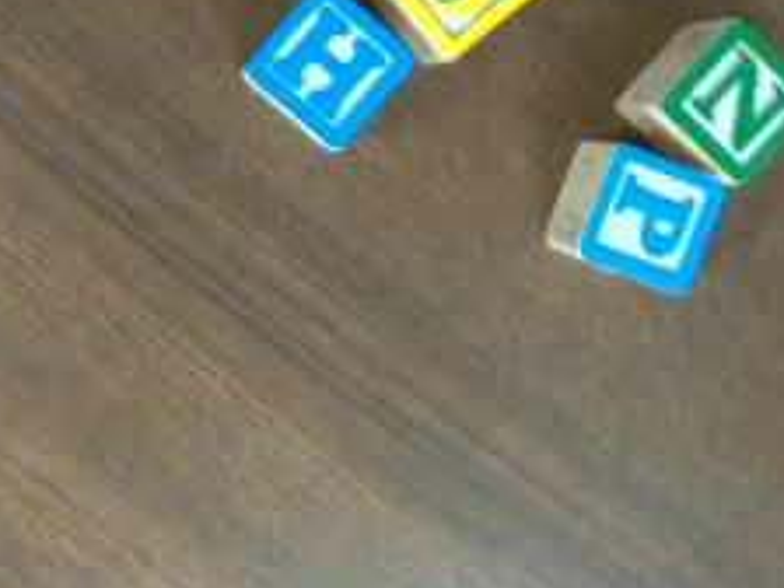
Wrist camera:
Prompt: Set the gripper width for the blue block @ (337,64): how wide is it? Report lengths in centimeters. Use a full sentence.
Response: To grasp the blue block @ (337,64), the gripper must open about 3.1 cm.

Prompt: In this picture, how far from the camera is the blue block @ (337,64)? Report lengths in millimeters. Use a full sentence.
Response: In this image, the depth of the blue block @ (337,64) is roughly 271 mm.

